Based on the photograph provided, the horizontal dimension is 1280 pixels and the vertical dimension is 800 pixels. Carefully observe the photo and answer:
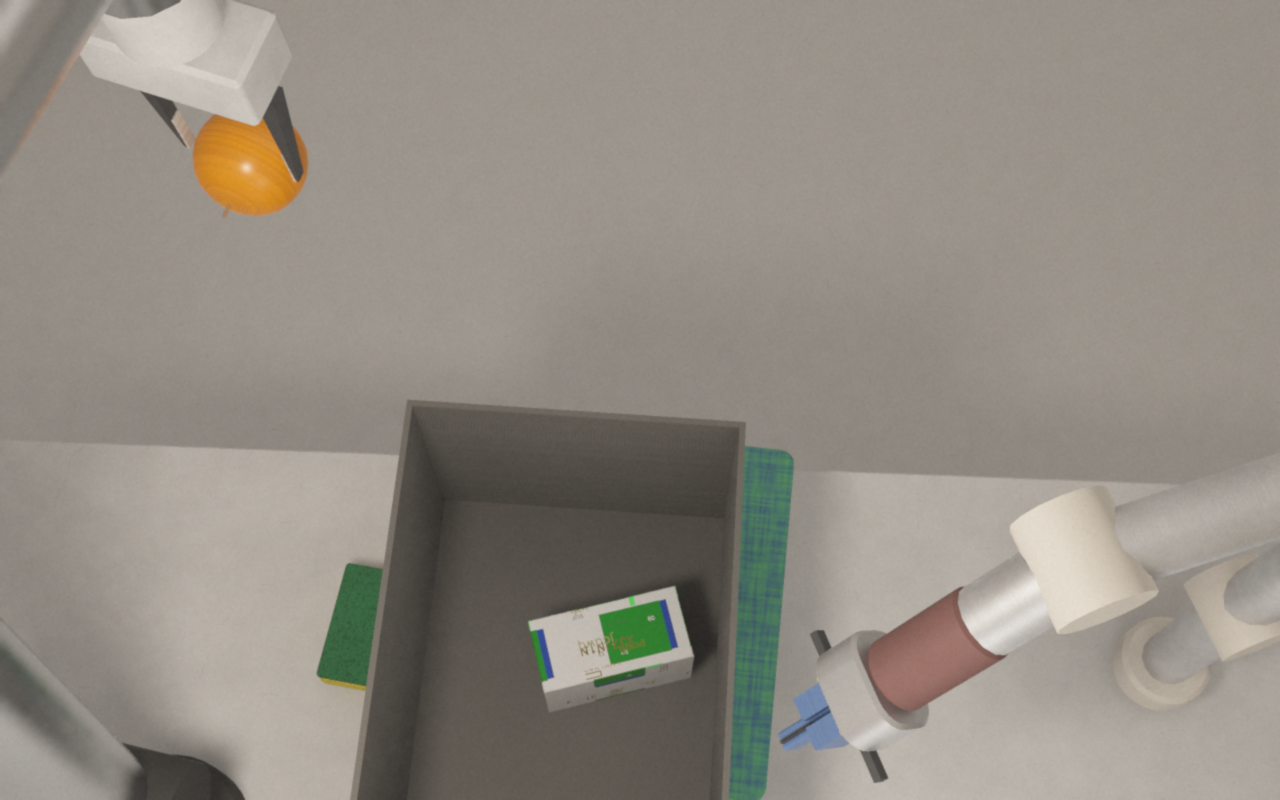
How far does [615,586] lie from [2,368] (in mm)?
1238

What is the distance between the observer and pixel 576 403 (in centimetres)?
213.2

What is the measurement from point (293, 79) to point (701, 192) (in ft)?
2.184

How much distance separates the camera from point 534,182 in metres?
2.275

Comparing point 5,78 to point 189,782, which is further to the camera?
point 189,782

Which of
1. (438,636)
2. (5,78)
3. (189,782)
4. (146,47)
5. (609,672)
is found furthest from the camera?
(438,636)

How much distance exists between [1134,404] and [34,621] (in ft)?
4.903

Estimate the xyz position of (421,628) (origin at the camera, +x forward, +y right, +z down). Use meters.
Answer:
(1.263, -0.184, 0.192)

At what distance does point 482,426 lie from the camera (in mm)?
1179

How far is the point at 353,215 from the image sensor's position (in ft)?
7.386

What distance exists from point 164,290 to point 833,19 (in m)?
1.117

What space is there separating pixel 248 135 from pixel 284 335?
1.161 metres

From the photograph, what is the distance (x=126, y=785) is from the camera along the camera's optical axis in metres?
1.001

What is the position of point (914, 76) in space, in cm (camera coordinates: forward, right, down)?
(235.3, 43.0, -50.7)

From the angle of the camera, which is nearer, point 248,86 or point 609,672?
point 248,86

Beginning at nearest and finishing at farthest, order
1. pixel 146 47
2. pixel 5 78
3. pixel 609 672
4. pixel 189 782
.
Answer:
pixel 5 78 → pixel 146 47 → pixel 189 782 → pixel 609 672

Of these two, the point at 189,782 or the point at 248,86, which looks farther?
the point at 189,782

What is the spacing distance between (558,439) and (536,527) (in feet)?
0.556

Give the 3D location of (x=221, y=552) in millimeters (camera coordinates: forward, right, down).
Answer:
(1332, -371, 135)

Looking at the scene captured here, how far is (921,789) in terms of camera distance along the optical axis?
1253mm

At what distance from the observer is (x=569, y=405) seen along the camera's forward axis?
6.992 ft

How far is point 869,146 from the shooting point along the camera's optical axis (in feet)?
7.553

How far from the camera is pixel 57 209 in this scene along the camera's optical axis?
2.253m
